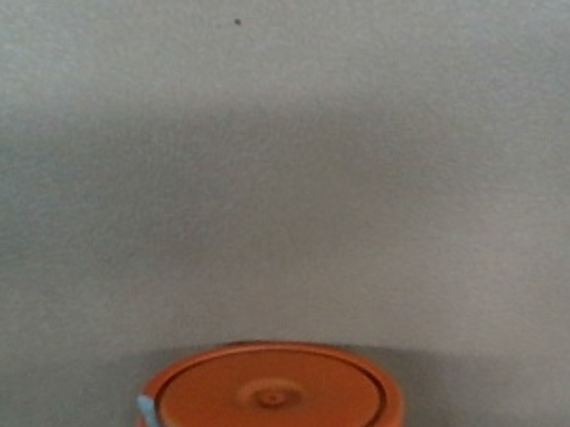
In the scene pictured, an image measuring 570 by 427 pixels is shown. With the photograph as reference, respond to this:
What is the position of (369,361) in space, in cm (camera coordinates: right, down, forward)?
(1.7, 2.9, 14.3)

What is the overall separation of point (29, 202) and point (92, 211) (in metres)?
0.012

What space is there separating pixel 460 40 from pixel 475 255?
4.0 cm

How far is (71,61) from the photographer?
138mm

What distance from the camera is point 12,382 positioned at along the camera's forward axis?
6.07 inches

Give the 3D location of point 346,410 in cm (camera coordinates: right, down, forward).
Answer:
(1.1, 3.3, 12.4)

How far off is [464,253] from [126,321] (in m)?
0.068

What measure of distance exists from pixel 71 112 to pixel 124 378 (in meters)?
0.054

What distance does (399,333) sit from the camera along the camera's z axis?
145 millimetres

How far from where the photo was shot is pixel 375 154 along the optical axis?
0.449ft

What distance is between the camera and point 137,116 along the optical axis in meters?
0.139

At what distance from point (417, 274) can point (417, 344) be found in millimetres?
15

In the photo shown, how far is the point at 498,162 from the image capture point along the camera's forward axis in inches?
5.33

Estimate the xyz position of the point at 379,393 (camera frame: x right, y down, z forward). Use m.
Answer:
(0.017, 0.032, 0.129)

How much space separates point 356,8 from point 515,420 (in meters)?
0.087

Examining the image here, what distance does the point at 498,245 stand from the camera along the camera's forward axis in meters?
0.139

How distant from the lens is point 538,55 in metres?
0.130

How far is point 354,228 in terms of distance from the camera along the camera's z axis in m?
0.141
